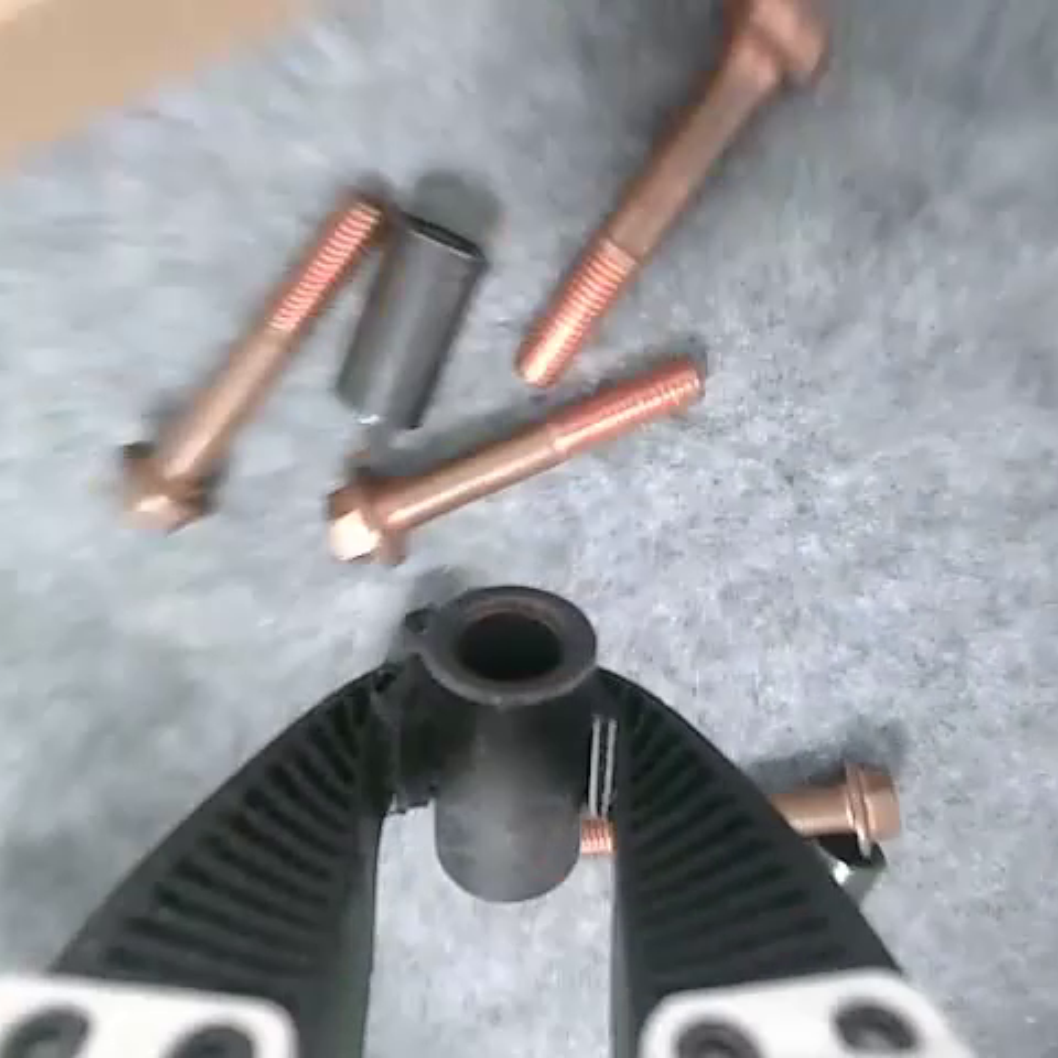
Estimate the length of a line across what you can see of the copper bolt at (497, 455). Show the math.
Real size ≈ 7.4 cm
Edges: (331, 544), (677, 359)
Apparent size = √((677 − 331)² + (544 − 359)²) = 392 px
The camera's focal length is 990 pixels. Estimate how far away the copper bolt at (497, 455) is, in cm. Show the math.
Distance = focal length × real size / apparent size = 990 × 7.4 / 392 = 18.7 cm
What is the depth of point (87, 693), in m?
0.22
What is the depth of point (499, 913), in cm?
24.0
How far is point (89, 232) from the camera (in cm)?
18.4
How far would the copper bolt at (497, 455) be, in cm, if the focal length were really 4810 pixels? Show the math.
Distance = focal length × real size / apparent size = 4810 × 7.4 / 392 = 90.8 cm
